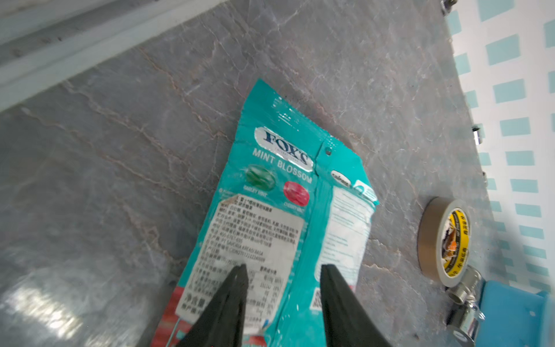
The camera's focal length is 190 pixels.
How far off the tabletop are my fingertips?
I'd estimate 3.1 centimeters.

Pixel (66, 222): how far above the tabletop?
It's 0.0 centimeters up.

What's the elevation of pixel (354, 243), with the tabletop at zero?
It's 2.0 centimeters up.

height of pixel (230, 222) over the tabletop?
It's 2.0 centimeters up.

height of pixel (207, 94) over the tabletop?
It's 0.0 centimeters up.

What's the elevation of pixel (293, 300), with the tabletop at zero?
It's 2.2 centimeters up.

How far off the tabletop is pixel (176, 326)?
It's 1.8 centimeters up.

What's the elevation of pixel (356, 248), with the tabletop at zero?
It's 2.0 centimeters up.

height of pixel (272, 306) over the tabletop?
It's 2.2 centimeters up.

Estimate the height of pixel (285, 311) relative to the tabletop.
It's 2.2 centimeters up.

